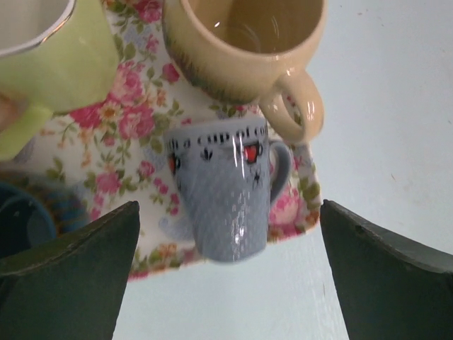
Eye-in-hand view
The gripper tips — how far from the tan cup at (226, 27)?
The fingertips are 16.3 centimeters from the tan cup at (226, 27).
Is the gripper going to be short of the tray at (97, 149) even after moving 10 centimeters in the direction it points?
no
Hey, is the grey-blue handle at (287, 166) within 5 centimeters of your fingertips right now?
no
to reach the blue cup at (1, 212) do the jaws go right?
no
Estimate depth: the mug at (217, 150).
Depth: 17.4 centimeters.
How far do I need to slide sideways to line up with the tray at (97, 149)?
Something like 10.1 centimeters left.
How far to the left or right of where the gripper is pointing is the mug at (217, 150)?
That's 0.7 centimeters left.
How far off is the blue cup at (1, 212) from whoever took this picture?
The blue cup at (1, 212) sits about 20.1 centimeters away.
